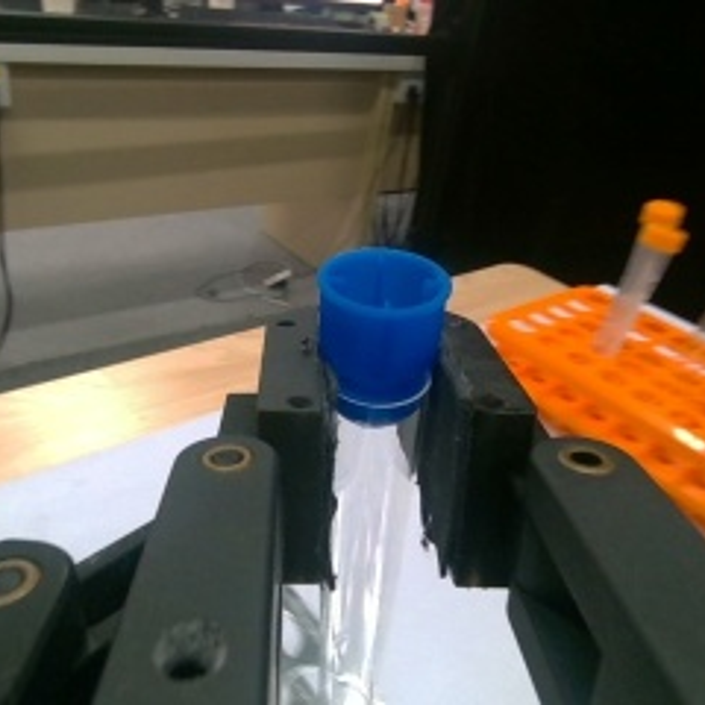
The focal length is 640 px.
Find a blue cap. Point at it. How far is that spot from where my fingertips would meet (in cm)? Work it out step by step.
Where the fingertips would meet: pixel (360, 388), depth ≈ 11.2 cm
Blue cap: pixel (386, 286), depth ≈ 9.9 cm
Forward = object depth - fingertip depth = 9.9 - 11.2 = -1.3 cm
Right of the fingertips ≈ 0.3 cm
Down from the fingertips ≈ -1.7 cm
Distance = √(forward² + right² + down²) = √((-1.3)² + 0.3² + (-1.7)²) = 2.2 cm
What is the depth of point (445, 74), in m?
1.353
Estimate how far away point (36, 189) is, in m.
1.391
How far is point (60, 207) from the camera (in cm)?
144.0
